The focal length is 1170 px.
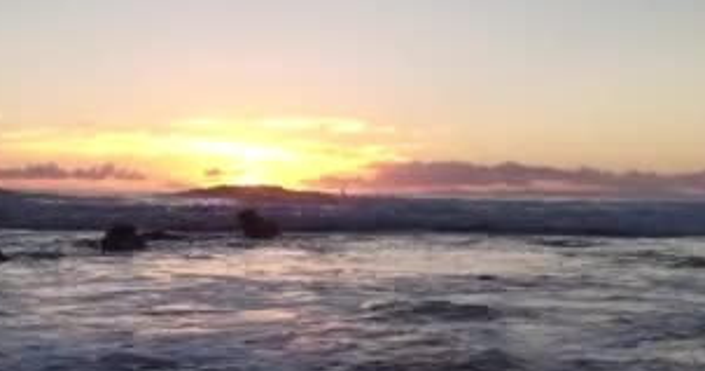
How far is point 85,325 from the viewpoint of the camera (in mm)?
11395

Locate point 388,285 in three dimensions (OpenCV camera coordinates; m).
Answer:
(0.52, 1.46, 16.86)

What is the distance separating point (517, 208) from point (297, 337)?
141 ft

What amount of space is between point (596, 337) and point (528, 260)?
518 inches

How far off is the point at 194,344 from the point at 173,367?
130 cm

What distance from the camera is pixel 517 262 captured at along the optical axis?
75.5 ft

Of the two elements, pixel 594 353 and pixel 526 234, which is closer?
pixel 594 353

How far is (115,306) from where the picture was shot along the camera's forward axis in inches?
527

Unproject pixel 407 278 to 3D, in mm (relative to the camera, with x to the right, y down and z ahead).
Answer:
(867, 1479, 18395)

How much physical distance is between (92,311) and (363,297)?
3609 mm

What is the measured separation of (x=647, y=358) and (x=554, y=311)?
363 cm

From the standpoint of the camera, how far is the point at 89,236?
1400 inches

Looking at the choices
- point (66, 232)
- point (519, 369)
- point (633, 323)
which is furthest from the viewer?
point (66, 232)

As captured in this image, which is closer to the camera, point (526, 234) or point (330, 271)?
point (330, 271)

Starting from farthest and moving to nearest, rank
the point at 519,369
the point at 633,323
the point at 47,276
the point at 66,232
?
1. the point at 66,232
2. the point at 47,276
3. the point at 633,323
4. the point at 519,369

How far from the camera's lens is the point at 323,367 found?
879 cm

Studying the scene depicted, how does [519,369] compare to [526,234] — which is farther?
[526,234]

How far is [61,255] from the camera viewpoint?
78.1 feet

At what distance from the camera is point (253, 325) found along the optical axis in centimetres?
1154

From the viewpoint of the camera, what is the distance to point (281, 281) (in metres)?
17.4

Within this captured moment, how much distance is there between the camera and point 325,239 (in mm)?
33346

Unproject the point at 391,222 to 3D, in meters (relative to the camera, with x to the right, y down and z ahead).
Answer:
(1.44, 1.40, 43.58)

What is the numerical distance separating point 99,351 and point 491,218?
37335mm
